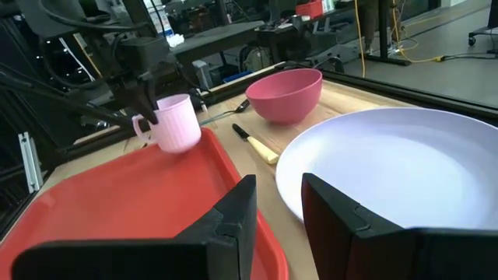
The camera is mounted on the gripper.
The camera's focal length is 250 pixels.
With the camera at the origin and axes x forward, y left, z up, what are the coordinates of the mug in mm?
Answer:
(459, 140, 22)
